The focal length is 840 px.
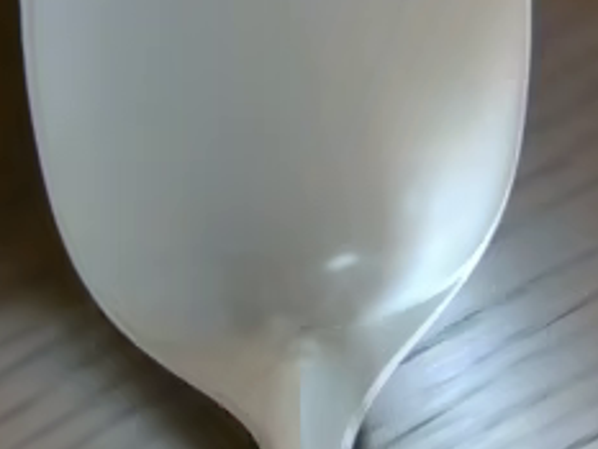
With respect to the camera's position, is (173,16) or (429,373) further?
(429,373)

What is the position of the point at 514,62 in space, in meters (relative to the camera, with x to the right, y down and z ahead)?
(0.015, -0.012, 0.061)

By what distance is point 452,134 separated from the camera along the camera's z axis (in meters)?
0.063

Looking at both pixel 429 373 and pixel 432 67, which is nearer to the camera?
pixel 432 67

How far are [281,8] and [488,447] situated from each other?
5.3cm

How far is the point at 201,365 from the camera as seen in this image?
0.072 m

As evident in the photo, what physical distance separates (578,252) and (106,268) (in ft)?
0.136

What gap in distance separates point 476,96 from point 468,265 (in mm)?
16

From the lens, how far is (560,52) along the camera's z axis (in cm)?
6.4

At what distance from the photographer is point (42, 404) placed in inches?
3.13

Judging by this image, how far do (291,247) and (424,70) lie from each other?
17mm

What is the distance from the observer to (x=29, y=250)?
0.230 ft

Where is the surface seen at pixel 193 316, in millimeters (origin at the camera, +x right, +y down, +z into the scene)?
(-9, 8, 69)

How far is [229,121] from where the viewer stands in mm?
60

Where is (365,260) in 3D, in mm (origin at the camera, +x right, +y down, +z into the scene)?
(5, 3, 67)

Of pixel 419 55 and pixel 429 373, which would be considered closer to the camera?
pixel 419 55

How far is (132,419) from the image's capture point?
81 mm

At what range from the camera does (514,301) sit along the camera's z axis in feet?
0.253

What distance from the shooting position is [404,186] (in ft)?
0.211
